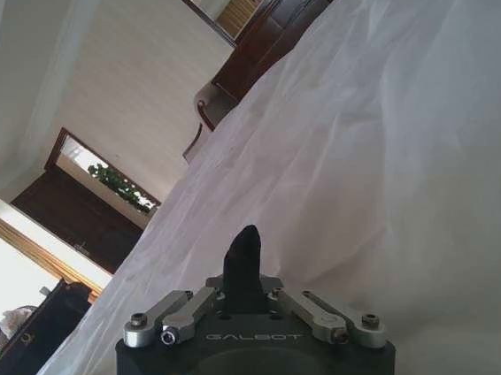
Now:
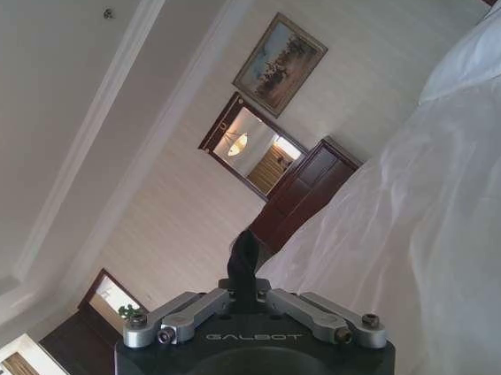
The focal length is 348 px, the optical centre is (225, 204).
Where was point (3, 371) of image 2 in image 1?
out of view
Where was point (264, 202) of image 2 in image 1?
[232, 48]
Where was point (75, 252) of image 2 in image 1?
[28, 110]
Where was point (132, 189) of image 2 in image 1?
[80, 33]
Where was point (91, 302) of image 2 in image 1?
[58, 163]
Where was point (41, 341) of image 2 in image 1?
[12, 202]
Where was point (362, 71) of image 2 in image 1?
out of view
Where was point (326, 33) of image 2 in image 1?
out of view
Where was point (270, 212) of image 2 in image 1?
[238, 60]
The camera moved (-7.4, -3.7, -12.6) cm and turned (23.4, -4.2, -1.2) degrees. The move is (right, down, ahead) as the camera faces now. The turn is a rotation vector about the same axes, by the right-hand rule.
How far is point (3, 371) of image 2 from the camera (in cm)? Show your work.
Match in image 1: out of view, so can't triangulate
Depth ≈ 486.8 cm
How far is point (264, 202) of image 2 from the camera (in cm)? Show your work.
Match in image 1: (232, 48)
Lens distortion: small
Corrected for the turn = (232, 48) rotated by (-23.4, 4.2, 1.2) degrees = (258, 200)
Shift in x = 258 - 264 = -6 px, too small to triangulate
Depth ≈ 376.5 cm
